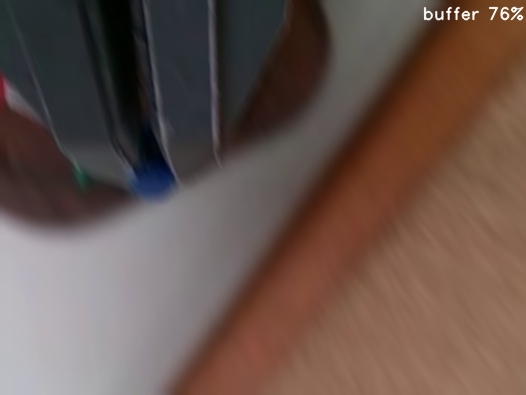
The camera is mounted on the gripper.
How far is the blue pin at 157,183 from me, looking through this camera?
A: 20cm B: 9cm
B
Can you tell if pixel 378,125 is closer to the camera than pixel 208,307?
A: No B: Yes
B
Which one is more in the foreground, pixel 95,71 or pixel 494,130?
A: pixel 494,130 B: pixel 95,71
B
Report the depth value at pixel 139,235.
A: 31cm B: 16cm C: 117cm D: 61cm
B
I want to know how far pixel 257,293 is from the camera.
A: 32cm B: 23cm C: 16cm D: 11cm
C
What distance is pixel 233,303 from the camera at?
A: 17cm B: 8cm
A
